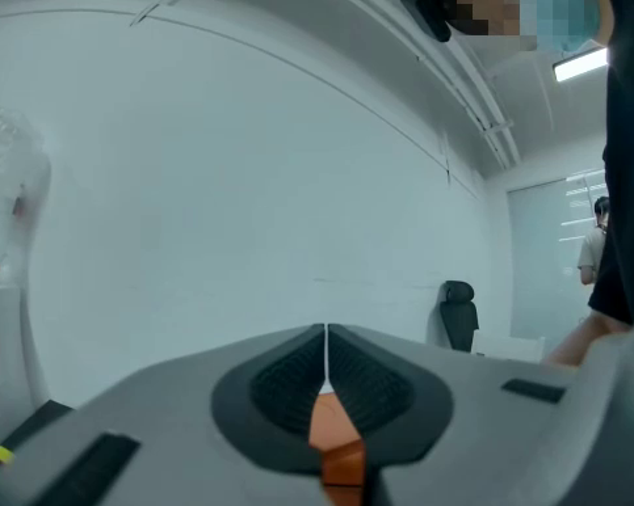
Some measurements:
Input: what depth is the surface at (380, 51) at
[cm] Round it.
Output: 120 centimetres
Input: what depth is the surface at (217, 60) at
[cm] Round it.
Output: 60 centimetres
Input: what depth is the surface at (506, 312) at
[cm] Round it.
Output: 181 centimetres
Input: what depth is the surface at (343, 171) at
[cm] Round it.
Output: 92 centimetres
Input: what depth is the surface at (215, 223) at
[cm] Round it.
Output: 65 centimetres
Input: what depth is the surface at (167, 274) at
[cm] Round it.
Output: 57 centimetres
